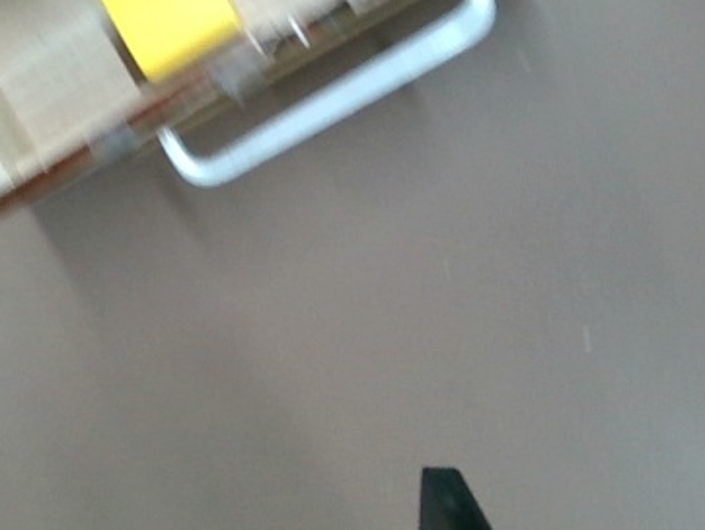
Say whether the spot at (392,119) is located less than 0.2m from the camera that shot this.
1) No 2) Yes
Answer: 1) No
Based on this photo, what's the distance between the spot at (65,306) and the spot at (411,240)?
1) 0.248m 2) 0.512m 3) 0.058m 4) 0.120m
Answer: 1) 0.248m
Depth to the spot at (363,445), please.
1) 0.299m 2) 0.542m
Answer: 2) 0.542m
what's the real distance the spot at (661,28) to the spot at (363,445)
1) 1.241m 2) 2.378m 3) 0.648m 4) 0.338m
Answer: 4) 0.338m
